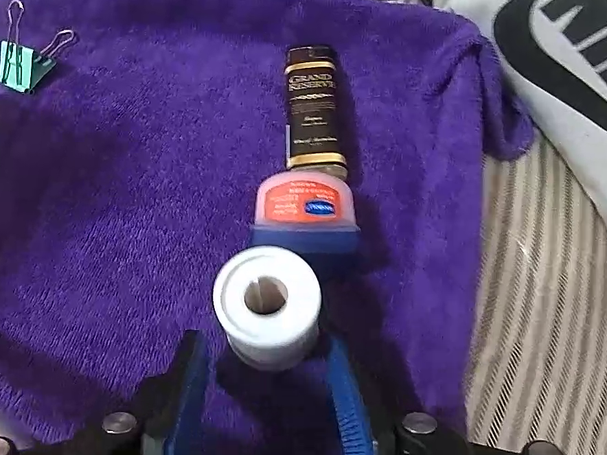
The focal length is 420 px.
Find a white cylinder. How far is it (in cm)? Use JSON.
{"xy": [266, 290], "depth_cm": 11.7}
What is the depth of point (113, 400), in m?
0.129
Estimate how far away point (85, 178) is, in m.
0.174
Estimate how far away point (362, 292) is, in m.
0.143
